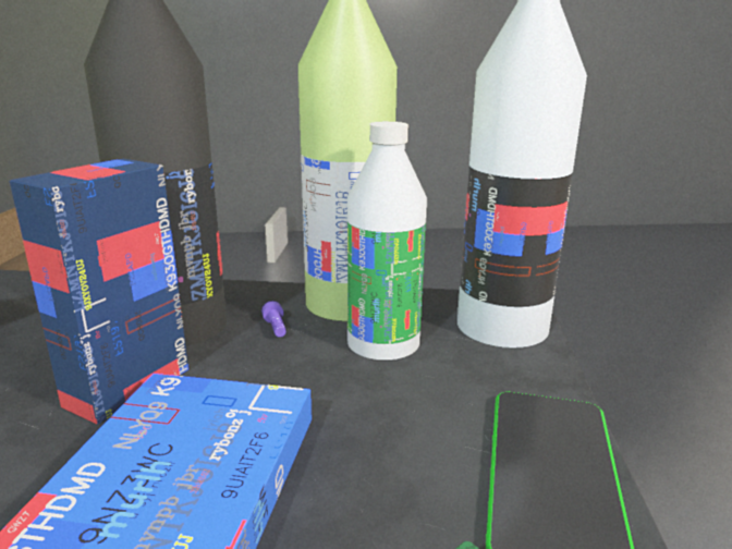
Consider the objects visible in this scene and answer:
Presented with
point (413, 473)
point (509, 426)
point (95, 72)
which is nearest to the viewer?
point (413, 473)

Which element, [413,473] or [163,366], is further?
[163,366]

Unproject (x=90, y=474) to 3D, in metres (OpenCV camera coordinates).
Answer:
(-0.154, 0.112, 0.328)

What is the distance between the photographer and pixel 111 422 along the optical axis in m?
0.372

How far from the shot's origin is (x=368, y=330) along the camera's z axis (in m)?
0.488

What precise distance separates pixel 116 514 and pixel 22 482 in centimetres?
10.2

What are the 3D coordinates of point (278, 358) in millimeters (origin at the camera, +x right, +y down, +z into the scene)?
(-75, 72, 496)

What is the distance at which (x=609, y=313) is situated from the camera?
252.9 cm

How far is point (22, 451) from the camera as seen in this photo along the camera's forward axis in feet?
1.268

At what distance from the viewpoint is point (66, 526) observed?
293 millimetres

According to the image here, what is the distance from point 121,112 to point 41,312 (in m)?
0.155

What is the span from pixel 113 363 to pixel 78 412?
0.046 metres

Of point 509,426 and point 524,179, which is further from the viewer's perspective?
point 524,179

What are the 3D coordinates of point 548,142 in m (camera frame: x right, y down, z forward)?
(0.144, -0.104, 0.447)

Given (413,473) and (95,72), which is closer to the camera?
(413,473)

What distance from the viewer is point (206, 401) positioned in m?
0.392

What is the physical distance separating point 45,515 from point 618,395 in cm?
195.4

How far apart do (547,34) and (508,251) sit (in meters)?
0.171

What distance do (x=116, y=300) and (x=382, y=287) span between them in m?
0.198

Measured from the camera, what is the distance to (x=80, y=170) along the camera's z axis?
0.393 meters

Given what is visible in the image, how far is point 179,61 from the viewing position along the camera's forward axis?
440 millimetres

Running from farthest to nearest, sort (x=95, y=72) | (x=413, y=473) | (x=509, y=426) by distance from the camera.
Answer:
1. (x=95, y=72)
2. (x=509, y=426)
3. (x=413, y=473)

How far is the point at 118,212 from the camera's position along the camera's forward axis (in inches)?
15.38
